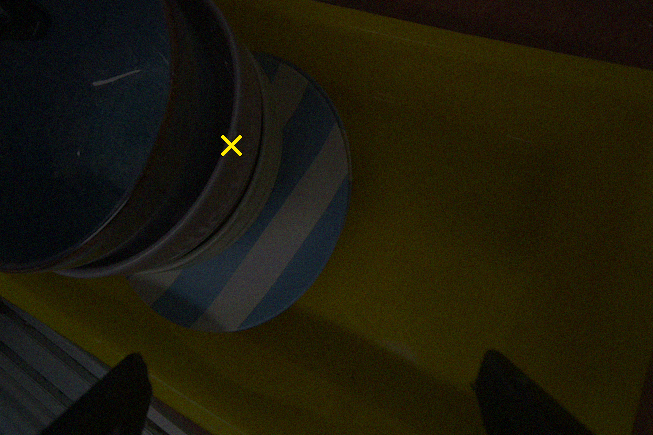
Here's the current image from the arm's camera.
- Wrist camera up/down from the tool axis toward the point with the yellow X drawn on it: up
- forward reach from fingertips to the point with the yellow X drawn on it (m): 0.08
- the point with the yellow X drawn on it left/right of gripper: left
